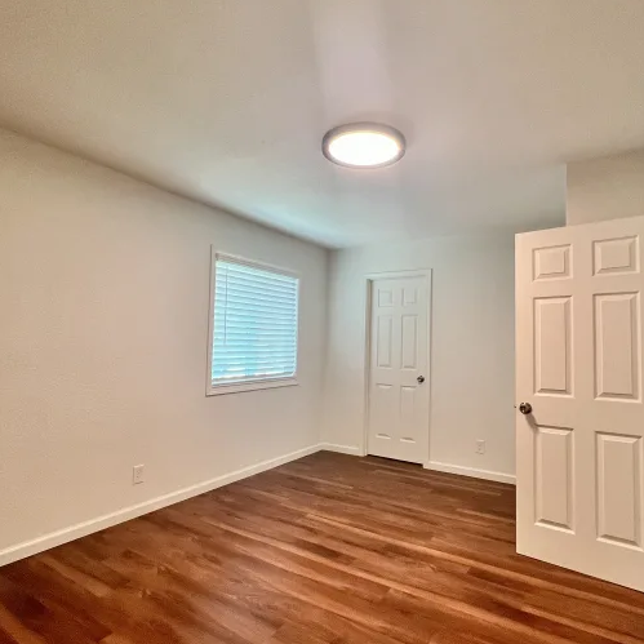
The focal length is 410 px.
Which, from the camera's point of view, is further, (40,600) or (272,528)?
(272,528)

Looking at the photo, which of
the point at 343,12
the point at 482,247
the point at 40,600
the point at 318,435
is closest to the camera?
the point at 343,12

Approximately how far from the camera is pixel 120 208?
2.91 meters

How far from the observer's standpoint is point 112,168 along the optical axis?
284 centimetres

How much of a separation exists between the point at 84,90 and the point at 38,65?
0.20 meters

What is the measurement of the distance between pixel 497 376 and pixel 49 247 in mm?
3676

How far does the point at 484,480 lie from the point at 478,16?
11.9ft

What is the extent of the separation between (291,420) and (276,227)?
201 cm

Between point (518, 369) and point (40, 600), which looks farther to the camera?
point (518, 369)

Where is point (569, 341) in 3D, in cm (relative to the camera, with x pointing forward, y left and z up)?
(231, -142, -11)

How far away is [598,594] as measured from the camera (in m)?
2.01

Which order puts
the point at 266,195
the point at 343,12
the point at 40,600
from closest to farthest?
the point at 343,12 < the point at 40,600 < the point at 266,195

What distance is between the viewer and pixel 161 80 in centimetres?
186

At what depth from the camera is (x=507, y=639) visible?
5.57 ft

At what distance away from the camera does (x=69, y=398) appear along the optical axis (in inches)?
103

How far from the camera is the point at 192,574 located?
2222mm

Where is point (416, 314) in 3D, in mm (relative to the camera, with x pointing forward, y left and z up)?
(4406, -1019, 77)

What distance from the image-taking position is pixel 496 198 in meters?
3.11

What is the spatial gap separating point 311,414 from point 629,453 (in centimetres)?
318

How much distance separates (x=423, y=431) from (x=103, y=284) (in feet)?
10.6

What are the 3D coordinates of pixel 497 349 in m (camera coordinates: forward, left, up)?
(3.89, -1.68, -0.26)

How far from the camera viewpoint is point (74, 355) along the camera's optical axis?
104 inches

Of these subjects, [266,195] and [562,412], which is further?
[266,195]
